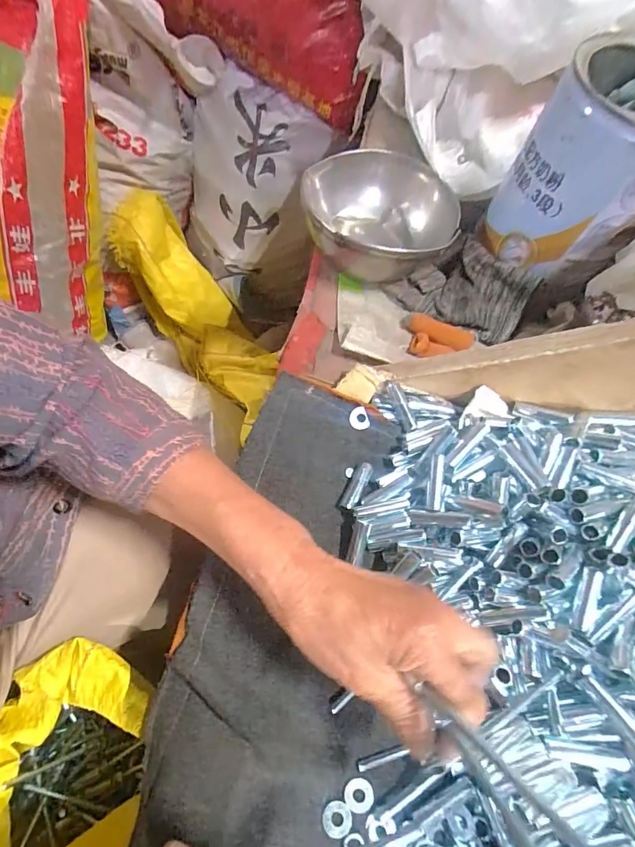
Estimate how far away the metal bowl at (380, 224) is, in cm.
40.4
